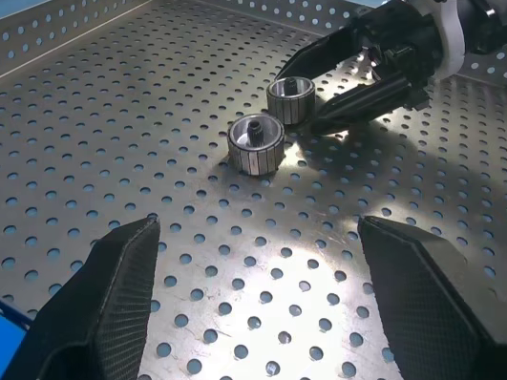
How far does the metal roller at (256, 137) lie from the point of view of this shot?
~235 mm
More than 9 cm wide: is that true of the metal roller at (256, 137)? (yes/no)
no
